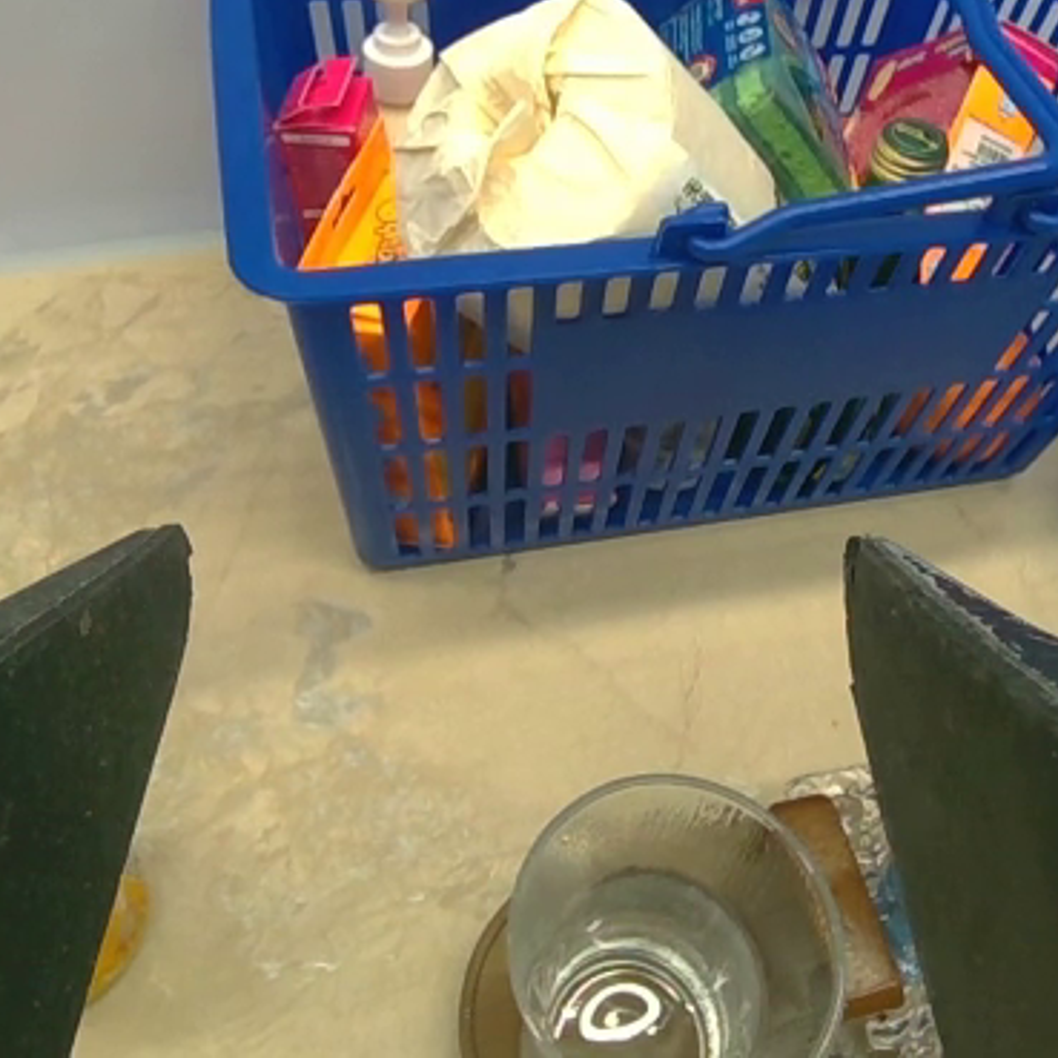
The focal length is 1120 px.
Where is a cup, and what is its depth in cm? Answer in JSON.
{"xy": [675, 930], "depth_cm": 31.0}
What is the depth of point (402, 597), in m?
0.478
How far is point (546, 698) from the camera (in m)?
0.453
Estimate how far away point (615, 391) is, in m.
0.408
